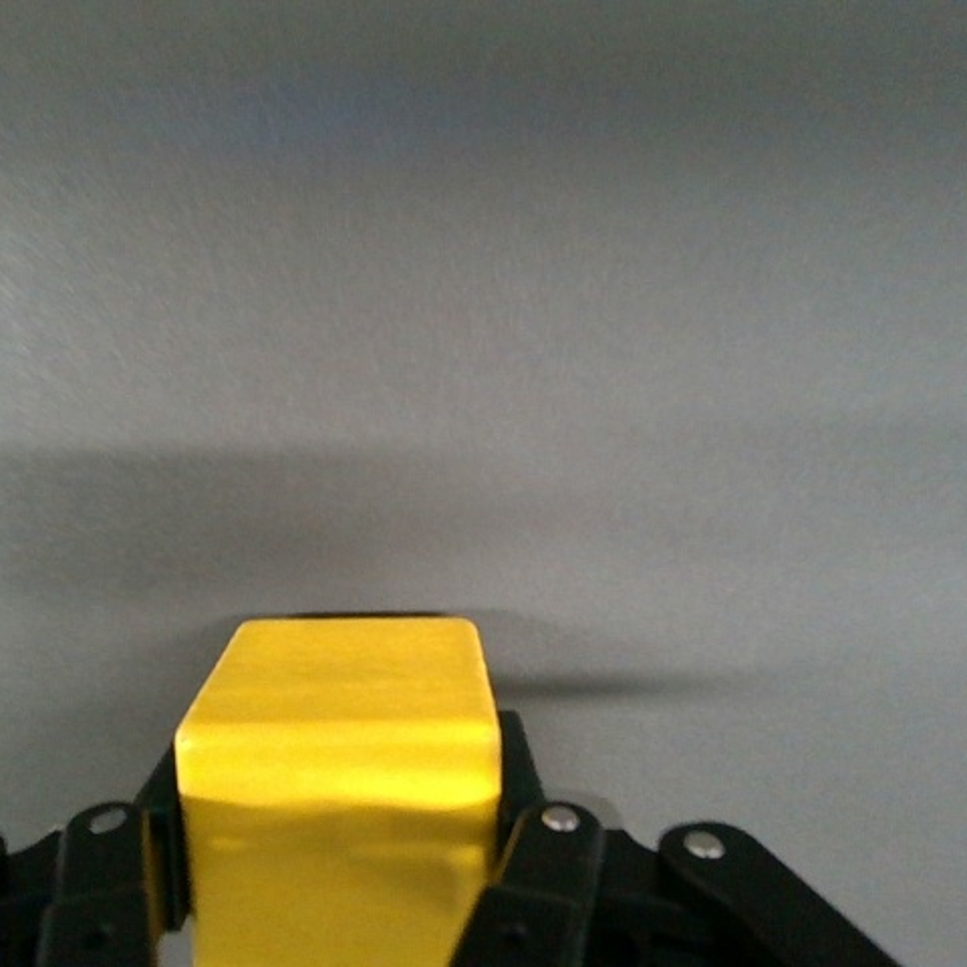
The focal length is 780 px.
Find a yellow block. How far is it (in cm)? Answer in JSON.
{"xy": [339, 736], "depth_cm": 12.1}
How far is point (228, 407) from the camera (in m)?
0.17
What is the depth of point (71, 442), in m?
0.17
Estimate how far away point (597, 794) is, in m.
0.18
